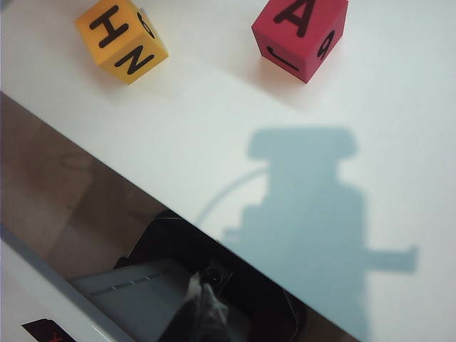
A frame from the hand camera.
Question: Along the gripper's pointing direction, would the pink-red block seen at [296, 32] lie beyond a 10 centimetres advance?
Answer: Yes.

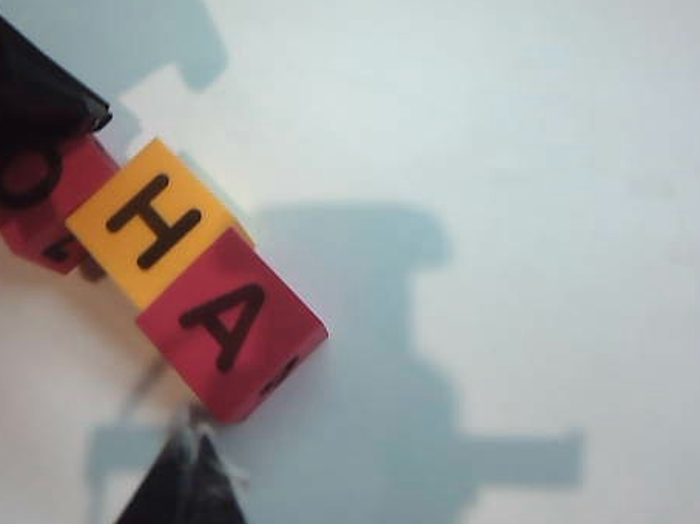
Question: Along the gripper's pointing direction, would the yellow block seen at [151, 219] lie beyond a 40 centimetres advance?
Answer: No.

